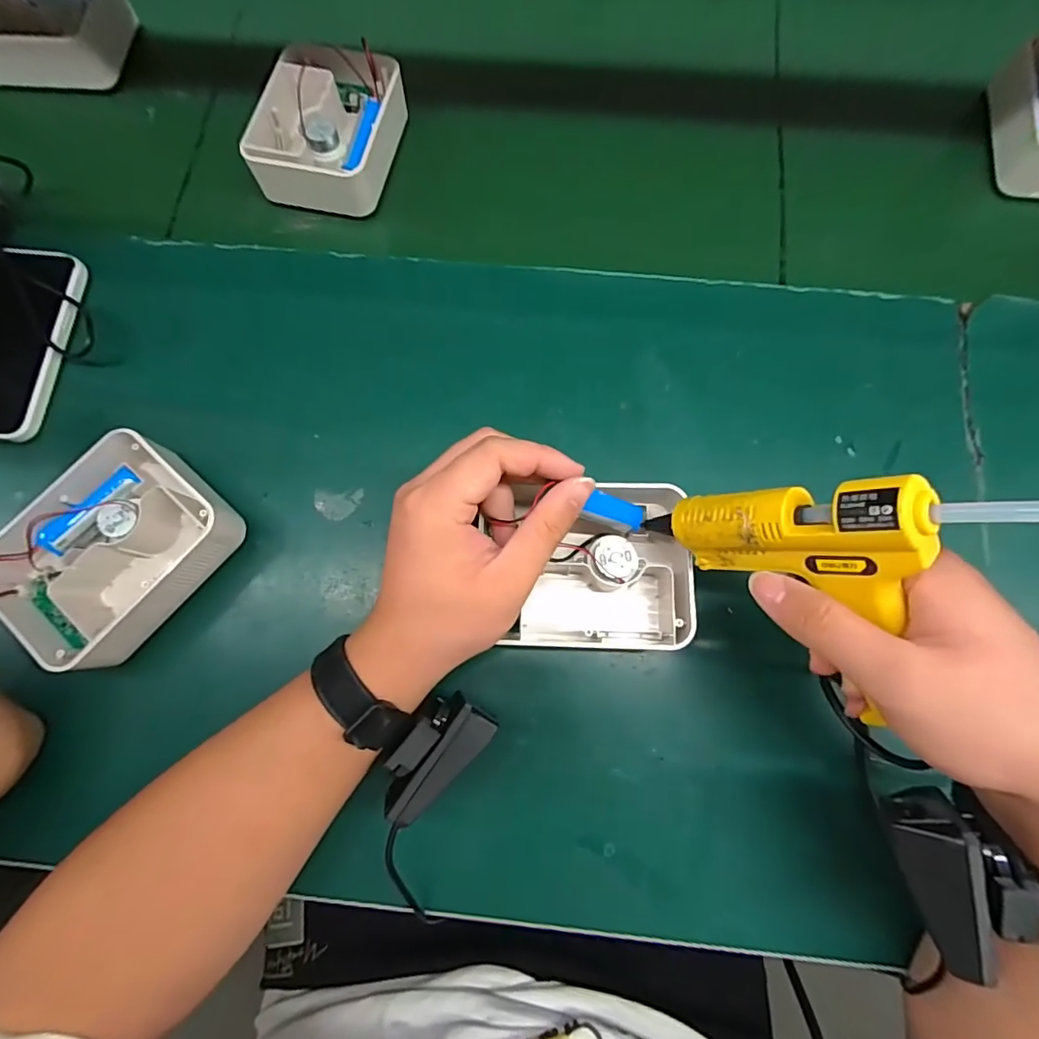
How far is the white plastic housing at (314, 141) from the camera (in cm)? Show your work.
Opposite edges: (326, 45), (326, 213)
Actual span ≈ 13.5 cm
Apparent span = 213 - 45 = 168 px
Focal length ≈ 510 px
Distance = focal length × actual span / apparent span = 510 × 13.5 / 168 = 41.0 cm
